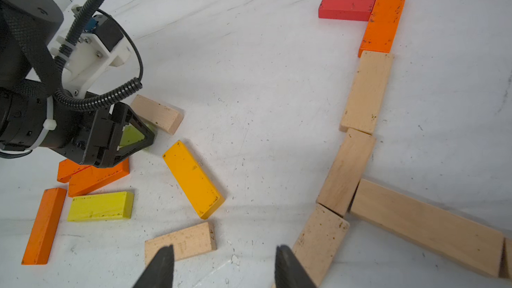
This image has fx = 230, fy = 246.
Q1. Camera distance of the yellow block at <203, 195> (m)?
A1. Around 0.249 m.

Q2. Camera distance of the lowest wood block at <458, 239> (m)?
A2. Around 0.168 m.

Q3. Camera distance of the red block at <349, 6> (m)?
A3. Around 0.289 m.

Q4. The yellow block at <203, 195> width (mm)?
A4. Around 30 mm.

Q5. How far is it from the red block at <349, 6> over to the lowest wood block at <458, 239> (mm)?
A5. Around 245 mm.

